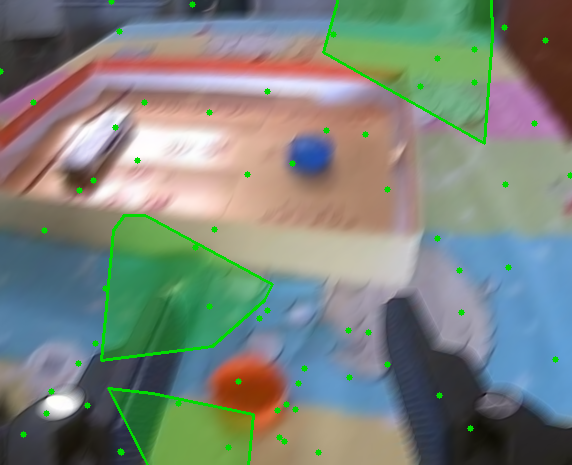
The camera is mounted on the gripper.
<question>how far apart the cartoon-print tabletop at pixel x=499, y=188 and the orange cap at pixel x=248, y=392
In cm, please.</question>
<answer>My estimate is 22.8 cm.</answer>
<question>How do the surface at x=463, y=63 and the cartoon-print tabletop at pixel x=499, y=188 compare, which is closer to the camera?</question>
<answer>It's the cartoon-print tabletop at pixel x=499, y=188.</answer>
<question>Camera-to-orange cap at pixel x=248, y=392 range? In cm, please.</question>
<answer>Roughly 20.0 cm.</answer>
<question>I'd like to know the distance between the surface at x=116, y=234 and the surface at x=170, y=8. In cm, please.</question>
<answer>That's roughly 178.3 cm.</answer>
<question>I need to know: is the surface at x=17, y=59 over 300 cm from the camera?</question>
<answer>No.</answer>
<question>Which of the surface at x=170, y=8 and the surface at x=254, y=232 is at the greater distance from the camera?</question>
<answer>the surface at x=170, y=8</answer>
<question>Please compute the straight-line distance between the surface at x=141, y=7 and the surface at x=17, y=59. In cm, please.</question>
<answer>Straight line: 67.5 cm.</answer>
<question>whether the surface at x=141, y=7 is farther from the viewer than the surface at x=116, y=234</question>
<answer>Yes.</answer>
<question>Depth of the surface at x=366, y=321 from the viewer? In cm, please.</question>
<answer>It's about 24.0 cm away.</answer>
